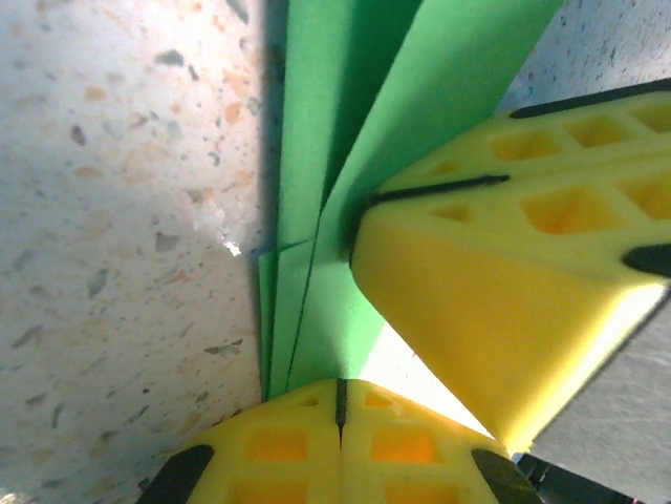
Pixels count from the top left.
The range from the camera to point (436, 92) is 0.065 m.
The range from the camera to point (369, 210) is 0.064 m.
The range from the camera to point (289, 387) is 0.080 m.
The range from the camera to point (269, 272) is 0.065 m.
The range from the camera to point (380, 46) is 0.055 m.
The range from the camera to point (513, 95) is 0.098 m.
